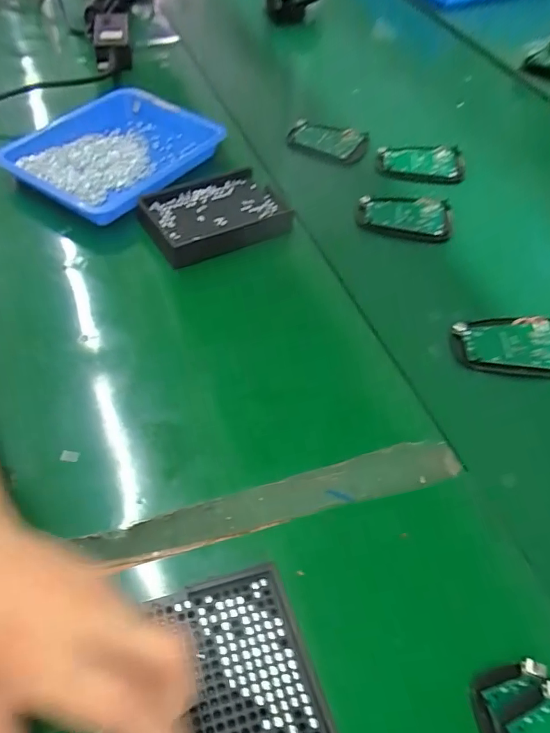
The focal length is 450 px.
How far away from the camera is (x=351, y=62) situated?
1.201 m

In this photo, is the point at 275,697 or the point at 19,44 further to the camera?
the point at 19,44

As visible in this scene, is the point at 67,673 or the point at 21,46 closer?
the point at 67,673

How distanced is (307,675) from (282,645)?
0.79 inches

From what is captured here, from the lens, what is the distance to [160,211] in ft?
1.658

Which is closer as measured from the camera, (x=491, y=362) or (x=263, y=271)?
(x=491, y=362)

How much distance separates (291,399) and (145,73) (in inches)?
21.79

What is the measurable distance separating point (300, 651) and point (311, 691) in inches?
0.83

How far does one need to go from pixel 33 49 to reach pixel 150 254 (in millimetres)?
698

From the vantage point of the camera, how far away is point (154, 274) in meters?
0.472

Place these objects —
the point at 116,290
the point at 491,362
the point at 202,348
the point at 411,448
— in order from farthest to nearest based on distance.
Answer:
the point at 202,348
the point at 116,290
the point at 491,362
the point at 411,448

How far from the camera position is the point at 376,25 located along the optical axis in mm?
1112

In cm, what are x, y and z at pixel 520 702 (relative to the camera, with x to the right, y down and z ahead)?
(13.4, 19.0, 24.2)

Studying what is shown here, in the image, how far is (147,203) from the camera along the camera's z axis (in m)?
0.502

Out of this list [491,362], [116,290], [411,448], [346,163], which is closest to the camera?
[411,448]

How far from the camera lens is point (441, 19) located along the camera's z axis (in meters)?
1.036

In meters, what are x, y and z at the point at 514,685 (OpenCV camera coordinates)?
(0.134, 0.185, 0.250)

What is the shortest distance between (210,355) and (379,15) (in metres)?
0.886

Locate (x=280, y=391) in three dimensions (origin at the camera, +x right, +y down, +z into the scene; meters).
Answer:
(-0.001, 0.042, 0.593)

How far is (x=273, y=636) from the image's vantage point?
9.38 inches

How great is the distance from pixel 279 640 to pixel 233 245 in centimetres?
37.6

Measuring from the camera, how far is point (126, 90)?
65.1cm

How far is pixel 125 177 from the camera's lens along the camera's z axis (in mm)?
553
